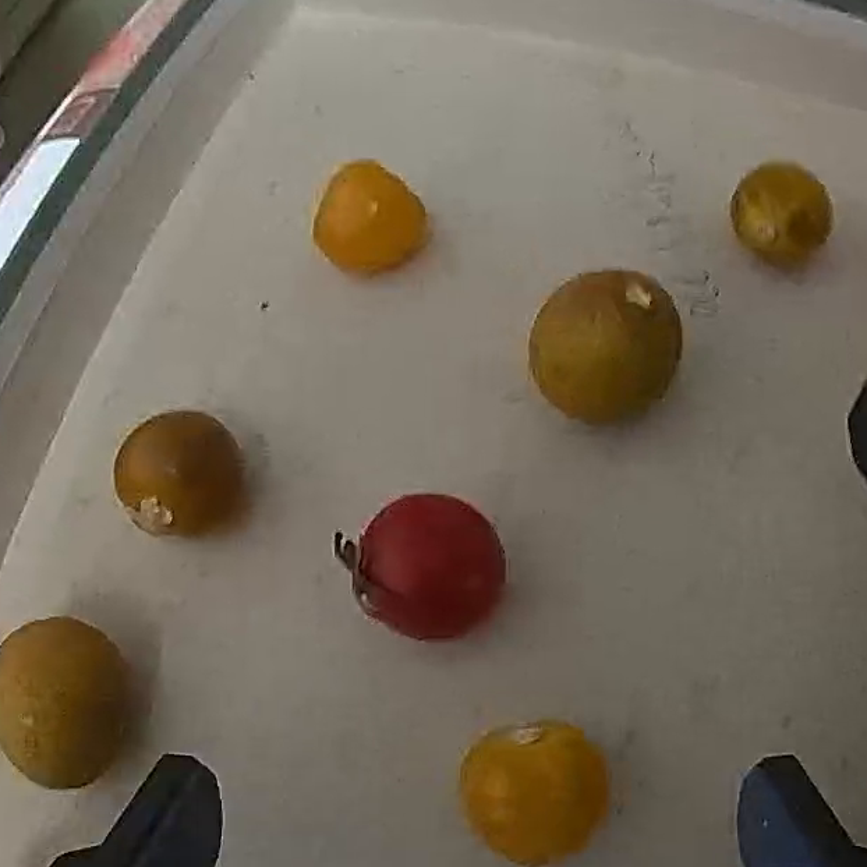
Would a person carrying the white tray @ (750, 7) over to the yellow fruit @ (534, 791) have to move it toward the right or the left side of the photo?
left

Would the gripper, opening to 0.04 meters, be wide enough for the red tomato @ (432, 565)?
yes

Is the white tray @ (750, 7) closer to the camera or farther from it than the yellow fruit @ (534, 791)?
farther

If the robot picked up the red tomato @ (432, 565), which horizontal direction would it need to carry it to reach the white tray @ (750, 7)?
right

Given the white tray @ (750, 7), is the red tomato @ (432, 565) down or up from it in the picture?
down

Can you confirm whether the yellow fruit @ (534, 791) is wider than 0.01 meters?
yes

